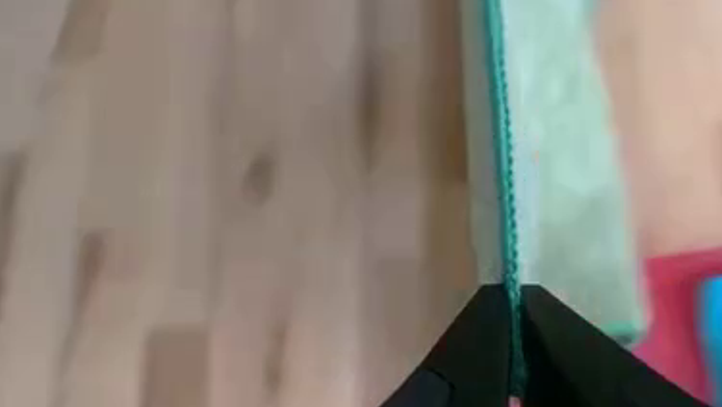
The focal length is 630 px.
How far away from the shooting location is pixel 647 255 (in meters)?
0.408

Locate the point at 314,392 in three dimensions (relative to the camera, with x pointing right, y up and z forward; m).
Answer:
(-0.027, -0.117, 0.395)

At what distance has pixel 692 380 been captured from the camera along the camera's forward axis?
0.380 m

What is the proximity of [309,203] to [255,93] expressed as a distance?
92 millimetres

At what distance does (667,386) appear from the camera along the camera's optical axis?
0.209 feet

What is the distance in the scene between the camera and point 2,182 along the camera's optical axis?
1.470 ft

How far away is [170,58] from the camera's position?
1.545 feet

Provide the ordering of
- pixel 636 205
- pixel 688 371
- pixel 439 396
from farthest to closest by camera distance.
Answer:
pixel 636 205
pixel 688 371
pixel 439 396

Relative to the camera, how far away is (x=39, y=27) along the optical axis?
48.3cm

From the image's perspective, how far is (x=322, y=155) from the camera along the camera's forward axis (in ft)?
1.453

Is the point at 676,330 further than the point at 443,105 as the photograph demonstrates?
No

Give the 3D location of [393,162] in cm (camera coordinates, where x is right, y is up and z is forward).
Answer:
(2.5, 2.8, 43.8)

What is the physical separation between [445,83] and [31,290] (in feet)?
0.999

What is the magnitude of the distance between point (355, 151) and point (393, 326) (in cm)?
12.5

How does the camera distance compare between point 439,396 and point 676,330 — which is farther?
point 676,330

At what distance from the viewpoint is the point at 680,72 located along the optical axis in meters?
0.450

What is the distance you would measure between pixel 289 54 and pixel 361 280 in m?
0.176

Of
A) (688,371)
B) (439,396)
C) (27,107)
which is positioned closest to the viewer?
(439,396)

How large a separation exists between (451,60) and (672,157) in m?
0.179

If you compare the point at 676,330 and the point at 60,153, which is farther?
the point at 60,153

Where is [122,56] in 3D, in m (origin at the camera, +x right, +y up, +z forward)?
(-0.167, 0.104, 0.473)

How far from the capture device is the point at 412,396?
6.6cm
